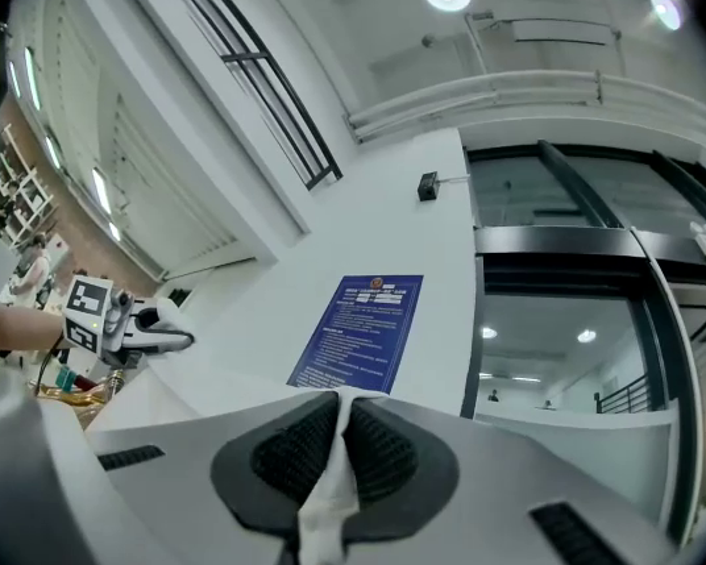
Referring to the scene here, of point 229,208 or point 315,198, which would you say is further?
point 315,198

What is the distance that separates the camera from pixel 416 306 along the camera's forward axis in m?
0.522

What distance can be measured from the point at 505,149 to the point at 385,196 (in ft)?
6.476

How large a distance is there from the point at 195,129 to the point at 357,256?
1085mm

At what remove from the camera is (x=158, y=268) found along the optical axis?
13.925ft

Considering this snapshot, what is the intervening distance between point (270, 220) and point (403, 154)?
1.419m

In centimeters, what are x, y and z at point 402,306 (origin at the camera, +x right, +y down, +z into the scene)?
(13.6, 6.5, 54.0)

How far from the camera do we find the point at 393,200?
3.457ft

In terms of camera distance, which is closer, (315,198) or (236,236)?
(236,236)

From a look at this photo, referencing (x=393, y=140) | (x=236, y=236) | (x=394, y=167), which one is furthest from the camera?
(x=393, y=140)

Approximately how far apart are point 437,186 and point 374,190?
1.641ft

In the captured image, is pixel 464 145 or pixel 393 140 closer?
pixel 464 145

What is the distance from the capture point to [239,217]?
1.012 meters

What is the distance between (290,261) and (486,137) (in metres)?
2.532

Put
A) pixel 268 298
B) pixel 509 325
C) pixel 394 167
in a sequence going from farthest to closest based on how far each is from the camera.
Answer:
pixel 394 167, pixel 268 298, pixel 509 325

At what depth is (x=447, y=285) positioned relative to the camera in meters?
0.530

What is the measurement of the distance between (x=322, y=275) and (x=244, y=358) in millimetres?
466

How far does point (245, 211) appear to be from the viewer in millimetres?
1014

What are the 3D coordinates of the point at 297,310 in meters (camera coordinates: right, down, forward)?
(-0.217, 0.107, 0.748)

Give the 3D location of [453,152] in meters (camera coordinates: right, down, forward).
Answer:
(0.758, -0.977, 1.276)

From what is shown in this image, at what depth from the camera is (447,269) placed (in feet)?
1.862

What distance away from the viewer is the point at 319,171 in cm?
184.4

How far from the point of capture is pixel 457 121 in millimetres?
1864
